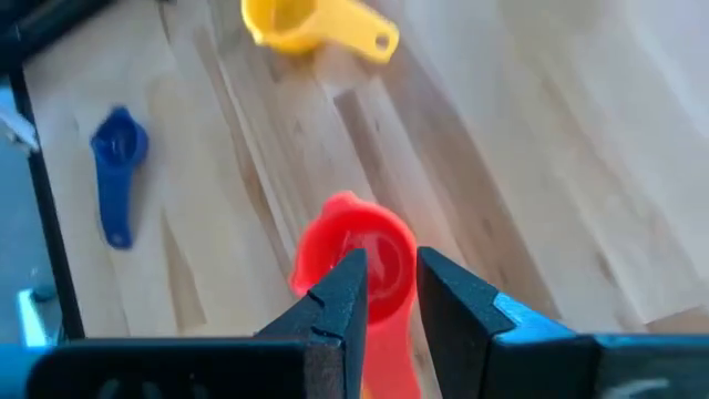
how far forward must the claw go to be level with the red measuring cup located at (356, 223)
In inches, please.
6
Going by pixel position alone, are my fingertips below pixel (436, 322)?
no
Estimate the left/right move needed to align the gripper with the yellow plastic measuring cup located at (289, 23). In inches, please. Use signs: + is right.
-3
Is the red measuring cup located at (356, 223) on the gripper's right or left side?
left
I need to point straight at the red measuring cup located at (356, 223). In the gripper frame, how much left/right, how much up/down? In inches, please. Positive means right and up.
[-1, -2]
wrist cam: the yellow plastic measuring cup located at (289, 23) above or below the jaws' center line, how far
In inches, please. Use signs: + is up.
4
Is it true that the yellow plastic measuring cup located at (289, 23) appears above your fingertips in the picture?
yes
